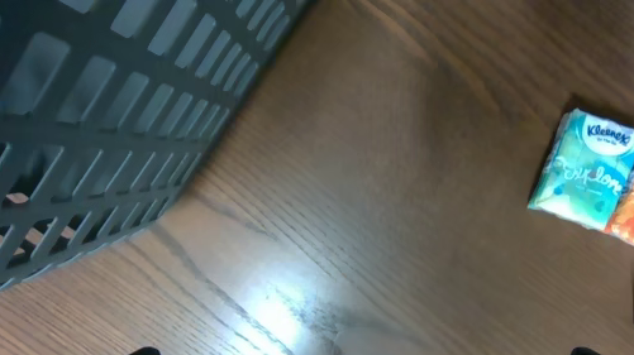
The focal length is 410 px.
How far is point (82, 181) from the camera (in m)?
0.182
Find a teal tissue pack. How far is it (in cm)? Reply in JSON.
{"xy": [597, 145], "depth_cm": 28.2}
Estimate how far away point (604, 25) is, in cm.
30.2
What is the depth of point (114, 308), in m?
0.347
